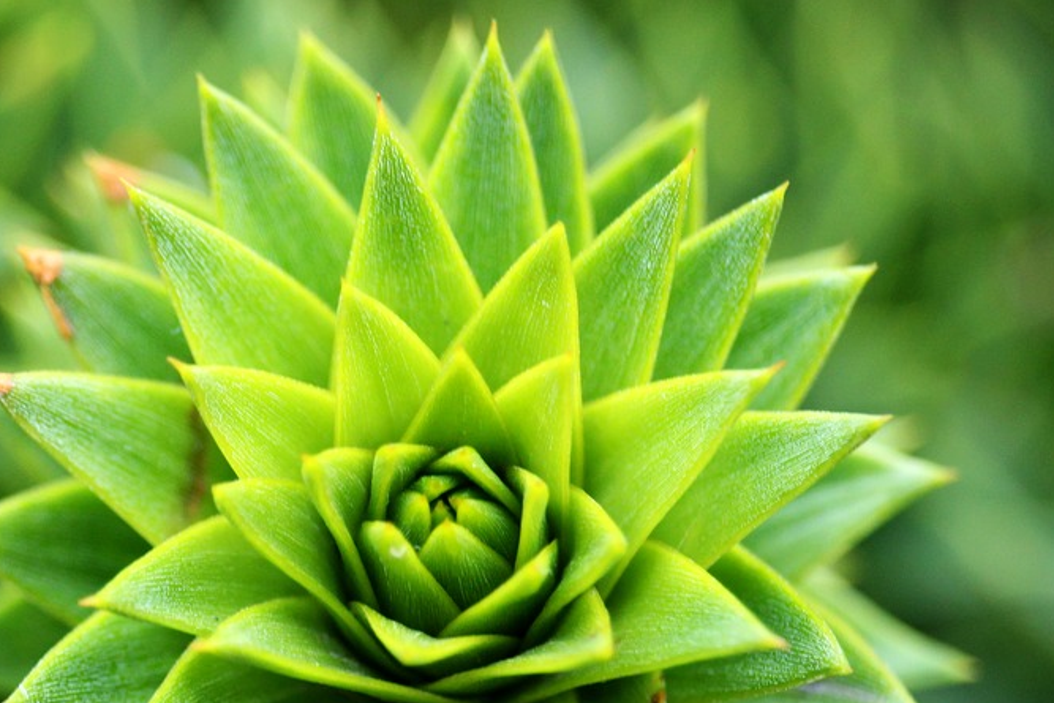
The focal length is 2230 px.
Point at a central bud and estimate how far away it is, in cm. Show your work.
Pixel: (438, 556)
Edge pixels: (350, 449), (517, 653)
Apparent size = sqrt((517 - 350)**2 + (653 - 449)**2) = 264 px
Real size ~ 1.9 cm
Distance from the camera = focal length * real size / apparent size = 2230 * 1.9 / 264 = 16.0 cm
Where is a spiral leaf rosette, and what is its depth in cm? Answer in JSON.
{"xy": [430, 577], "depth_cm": 16.1}
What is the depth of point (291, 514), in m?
0.161
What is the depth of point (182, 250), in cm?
16.0
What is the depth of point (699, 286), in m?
0.168
